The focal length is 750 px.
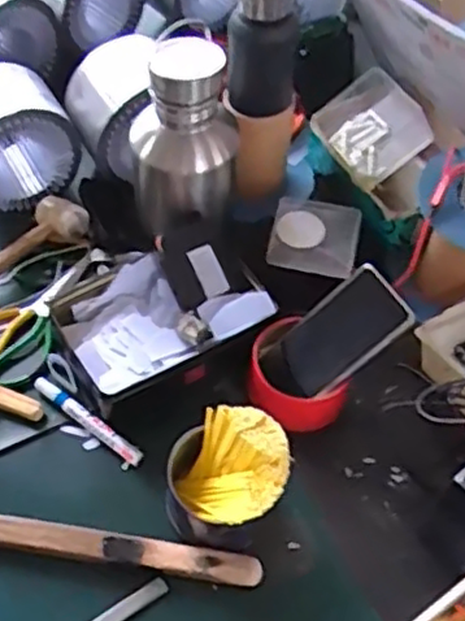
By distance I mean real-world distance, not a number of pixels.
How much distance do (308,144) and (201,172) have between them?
0.25m

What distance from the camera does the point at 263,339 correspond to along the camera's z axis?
2.620ft

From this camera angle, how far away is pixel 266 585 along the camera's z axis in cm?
68.7

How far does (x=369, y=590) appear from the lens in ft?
2.33

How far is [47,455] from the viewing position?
749 mm

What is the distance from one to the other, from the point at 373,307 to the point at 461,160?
19.4 cm

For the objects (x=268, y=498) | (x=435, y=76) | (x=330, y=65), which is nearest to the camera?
(x=268, y=498)

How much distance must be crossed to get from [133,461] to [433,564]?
0.30m

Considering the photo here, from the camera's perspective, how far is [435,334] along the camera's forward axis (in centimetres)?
81.9

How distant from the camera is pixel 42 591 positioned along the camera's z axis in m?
0.67

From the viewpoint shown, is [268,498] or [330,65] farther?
[330,65]

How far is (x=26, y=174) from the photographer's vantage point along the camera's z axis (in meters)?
0.93

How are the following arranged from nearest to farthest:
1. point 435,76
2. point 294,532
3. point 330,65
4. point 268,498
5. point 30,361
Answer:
point 268,498
point 294,532
point 30,361
point 435,76
point 330,65

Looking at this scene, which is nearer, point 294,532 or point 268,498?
point 268,498

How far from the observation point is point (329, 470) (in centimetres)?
76.4

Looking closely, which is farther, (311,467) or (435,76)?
(435,76)

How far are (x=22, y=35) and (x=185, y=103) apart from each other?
38.8cm

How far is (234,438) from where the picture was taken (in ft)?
2.23

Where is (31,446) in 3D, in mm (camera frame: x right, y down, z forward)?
(-209, 141, 752)

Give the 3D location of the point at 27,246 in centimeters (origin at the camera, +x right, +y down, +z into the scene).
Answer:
(-24.5, -7.7, 87.3)

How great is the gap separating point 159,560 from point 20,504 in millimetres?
154

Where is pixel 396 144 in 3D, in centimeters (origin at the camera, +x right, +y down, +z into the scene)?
(18.6, -19.0, 90.9)

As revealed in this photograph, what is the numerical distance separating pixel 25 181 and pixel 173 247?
0.25 m
